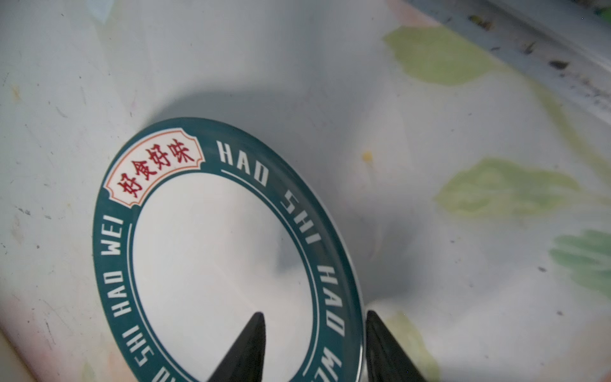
measured depth of the surface at column 352, row 146: 97 millimetres.
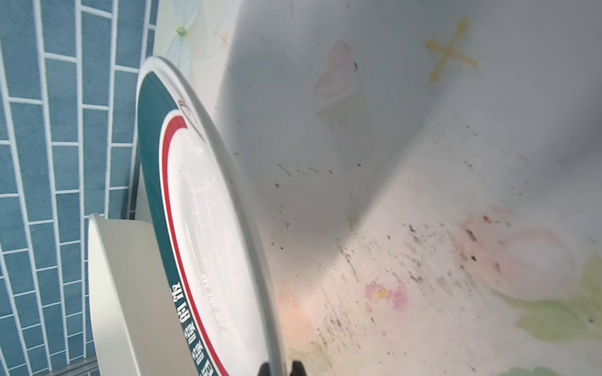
measured depth of the surface at column 545, row 19: 123 millimetres.
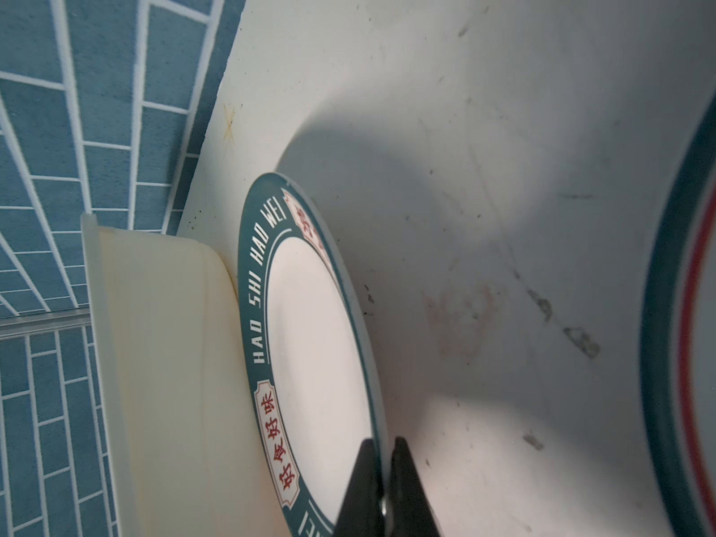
measured depth of the surface at column 259, row 20: 193 millimetres.
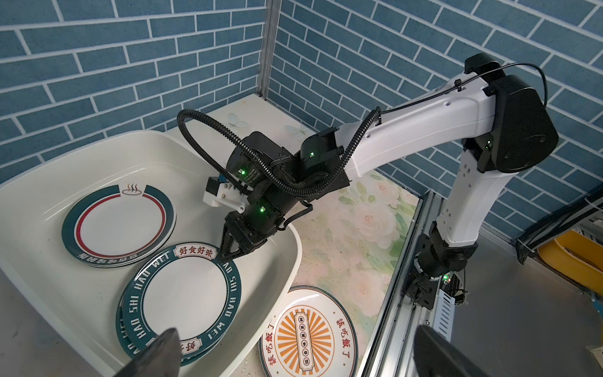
measured depth of the surface at column 283, row 7: 783 millimetres.
